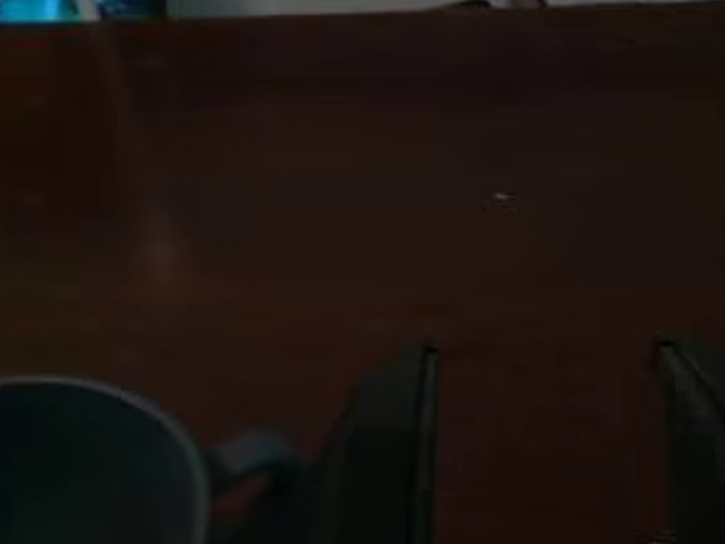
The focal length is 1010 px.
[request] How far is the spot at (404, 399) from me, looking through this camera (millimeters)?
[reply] 89 mm.
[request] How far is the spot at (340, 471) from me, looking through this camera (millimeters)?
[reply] 80 mm.
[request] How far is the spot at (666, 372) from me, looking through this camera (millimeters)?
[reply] 98 mm.
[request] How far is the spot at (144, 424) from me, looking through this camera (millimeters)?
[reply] 248 mm.
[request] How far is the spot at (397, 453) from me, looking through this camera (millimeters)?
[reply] 81 mm.
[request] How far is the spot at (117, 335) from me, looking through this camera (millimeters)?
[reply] 381 mm.
